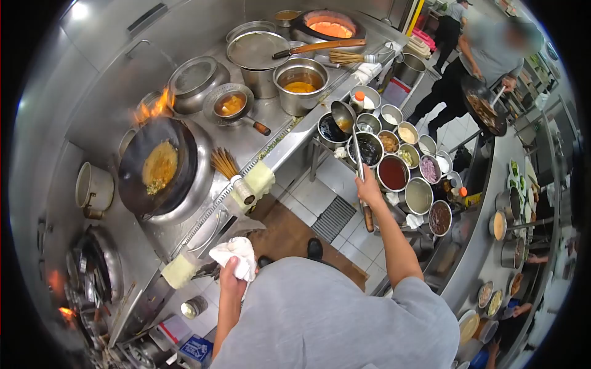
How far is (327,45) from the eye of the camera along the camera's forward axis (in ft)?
2.108

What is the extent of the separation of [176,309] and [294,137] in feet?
6.668

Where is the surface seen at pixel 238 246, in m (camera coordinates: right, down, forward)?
(-0.142, 0.148, 0.417)

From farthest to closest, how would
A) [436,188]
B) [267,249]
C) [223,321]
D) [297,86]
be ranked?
[267,249]
[297,86]
[436,188]
[223,321]

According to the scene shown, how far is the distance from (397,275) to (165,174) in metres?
0.945

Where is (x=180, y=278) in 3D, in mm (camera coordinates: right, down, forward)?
(-542, 430, 663)

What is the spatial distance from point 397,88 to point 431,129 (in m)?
0.663

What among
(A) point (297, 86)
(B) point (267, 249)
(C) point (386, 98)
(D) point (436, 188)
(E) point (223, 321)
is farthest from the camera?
(C) point (386, 98)

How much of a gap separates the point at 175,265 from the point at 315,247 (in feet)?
3.495

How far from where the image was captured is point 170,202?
65.0cm

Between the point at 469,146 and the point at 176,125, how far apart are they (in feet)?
9.923

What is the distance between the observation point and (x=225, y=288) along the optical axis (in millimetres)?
371

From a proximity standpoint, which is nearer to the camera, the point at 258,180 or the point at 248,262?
the point at 248,262

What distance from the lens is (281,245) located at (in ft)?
4.876

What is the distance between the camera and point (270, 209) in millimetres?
1531

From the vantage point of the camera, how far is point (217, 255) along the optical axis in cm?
39.4

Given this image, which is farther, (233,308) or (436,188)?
(436,188)

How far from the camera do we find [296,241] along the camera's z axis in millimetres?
1503

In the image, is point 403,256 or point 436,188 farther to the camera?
point 436,188

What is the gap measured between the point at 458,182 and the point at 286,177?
1.103 metres

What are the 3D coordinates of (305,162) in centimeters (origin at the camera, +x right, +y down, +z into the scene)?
(5.2, -15.2, 129.3)

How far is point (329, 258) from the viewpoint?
142.5cm

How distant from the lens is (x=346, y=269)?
144.9cm
